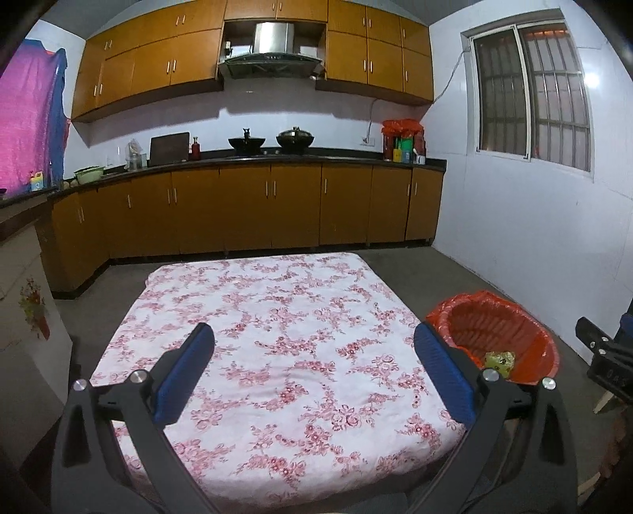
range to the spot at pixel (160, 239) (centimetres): 165.0
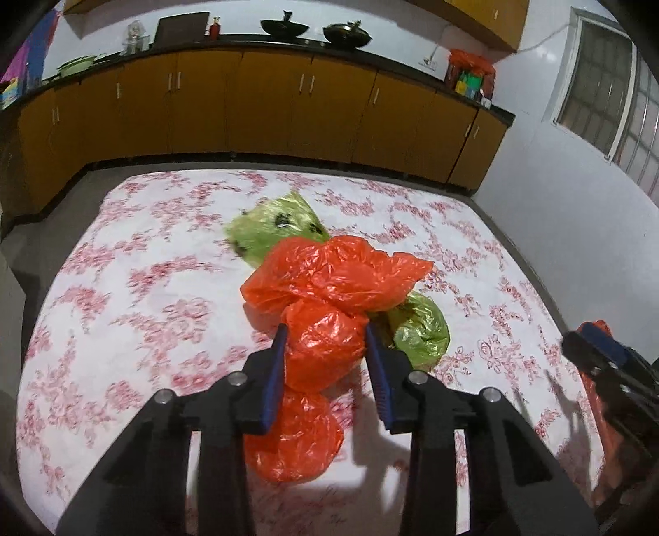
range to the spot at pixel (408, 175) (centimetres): 167.1
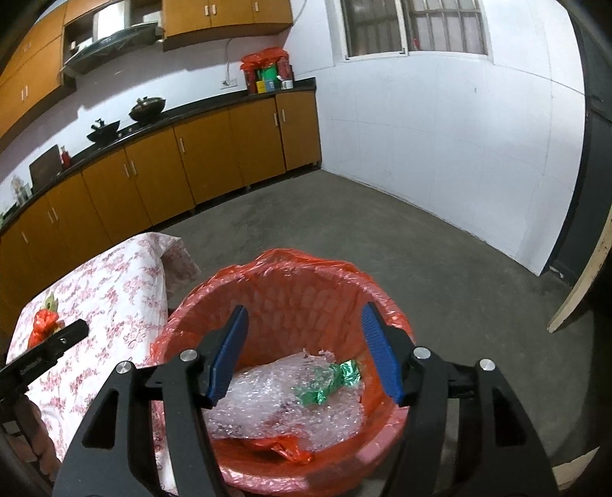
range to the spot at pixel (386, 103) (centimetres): 120.8
